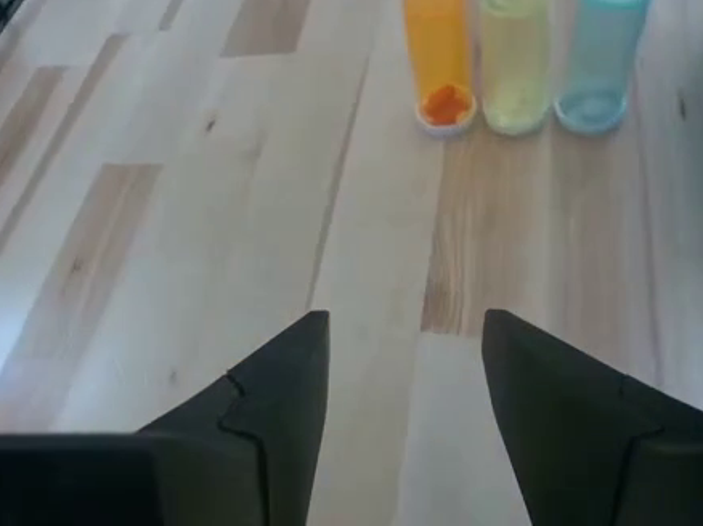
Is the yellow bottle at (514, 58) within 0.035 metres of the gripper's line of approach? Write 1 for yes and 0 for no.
0
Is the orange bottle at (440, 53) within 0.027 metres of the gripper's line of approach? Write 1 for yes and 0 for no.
0
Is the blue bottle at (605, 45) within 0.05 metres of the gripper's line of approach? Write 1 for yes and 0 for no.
0
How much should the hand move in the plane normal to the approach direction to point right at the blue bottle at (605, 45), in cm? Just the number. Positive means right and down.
(7.4, -5.6)
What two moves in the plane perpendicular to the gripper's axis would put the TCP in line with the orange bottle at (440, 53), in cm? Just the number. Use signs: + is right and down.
(2.0, -5.3)
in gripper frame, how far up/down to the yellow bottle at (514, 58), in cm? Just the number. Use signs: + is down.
-5.1
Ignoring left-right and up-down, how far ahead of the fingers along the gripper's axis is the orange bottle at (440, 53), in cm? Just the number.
11.2
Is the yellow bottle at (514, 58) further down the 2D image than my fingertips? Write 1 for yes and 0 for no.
0
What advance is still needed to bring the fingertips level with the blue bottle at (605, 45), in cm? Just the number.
9.6
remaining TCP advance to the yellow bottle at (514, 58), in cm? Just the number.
10.7
